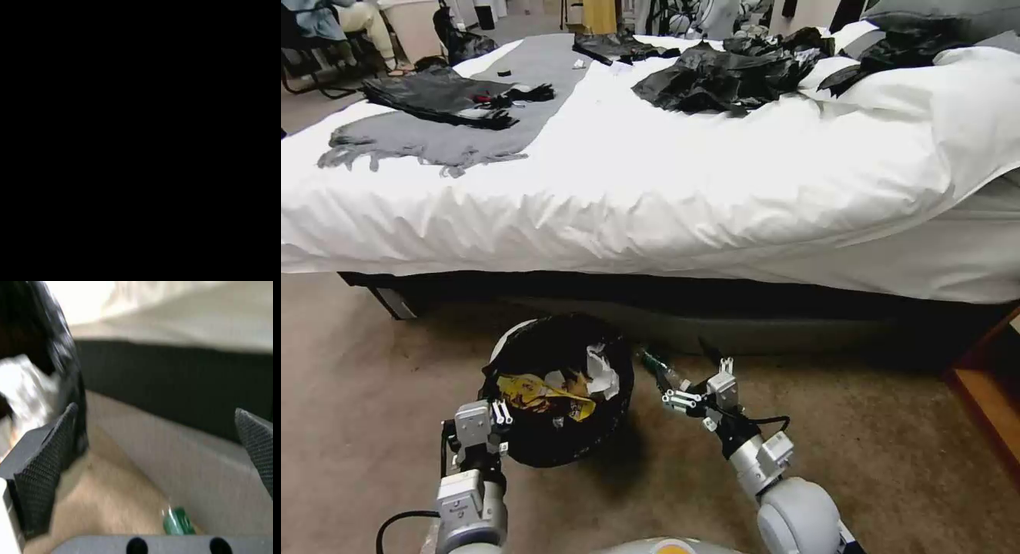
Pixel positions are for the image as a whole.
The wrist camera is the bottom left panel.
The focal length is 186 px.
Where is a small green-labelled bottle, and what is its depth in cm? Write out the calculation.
Position in the image: (177, 521)
Opposite edges: (163, 520), (189, 520)
Size in the image = 189 - 163 = 26 px
Physical size ~ 5.7 cm
Distance = focal length * physical size / size in the image = 186 * 5.7 / 26 = 40.8 cm
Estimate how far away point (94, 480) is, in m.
0.531
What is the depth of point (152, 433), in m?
0.425
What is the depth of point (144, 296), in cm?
27.0
